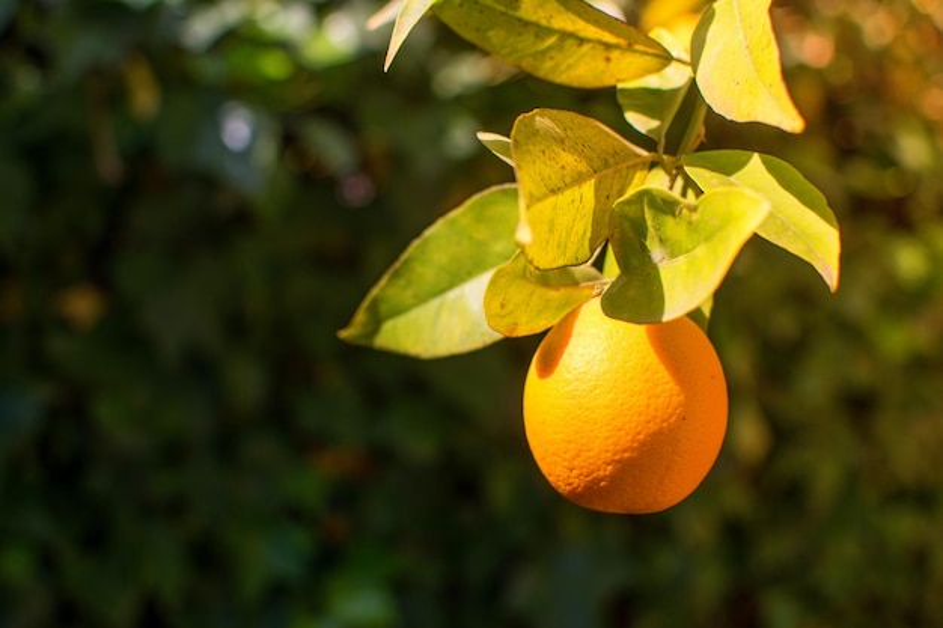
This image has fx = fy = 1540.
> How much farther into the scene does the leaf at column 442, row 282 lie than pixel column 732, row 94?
3.3 inches.
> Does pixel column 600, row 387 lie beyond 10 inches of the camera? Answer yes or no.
Yes.
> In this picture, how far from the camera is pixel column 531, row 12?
21.0 inches.
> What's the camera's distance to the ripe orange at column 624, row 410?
20.6 inches.
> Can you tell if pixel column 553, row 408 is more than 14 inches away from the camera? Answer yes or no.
Yes.
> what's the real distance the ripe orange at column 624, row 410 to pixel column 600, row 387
0.4 inches.
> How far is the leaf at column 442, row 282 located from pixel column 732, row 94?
5.6 inches.
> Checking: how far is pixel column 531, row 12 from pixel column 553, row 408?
5.4 inches.
